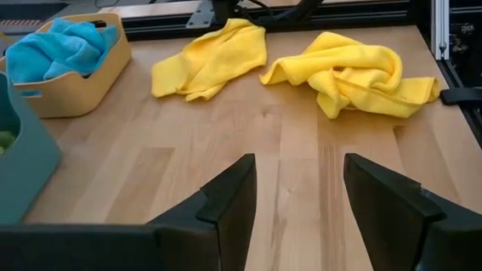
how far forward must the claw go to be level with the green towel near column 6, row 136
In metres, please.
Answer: 0.19 metres
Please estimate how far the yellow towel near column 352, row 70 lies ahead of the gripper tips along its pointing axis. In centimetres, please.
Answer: 28 centimetres
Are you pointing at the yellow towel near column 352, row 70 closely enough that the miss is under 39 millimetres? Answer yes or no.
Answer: no
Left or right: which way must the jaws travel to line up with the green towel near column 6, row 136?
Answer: left
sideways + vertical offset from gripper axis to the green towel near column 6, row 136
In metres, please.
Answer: 0.32 metres left / 0.07 metres down
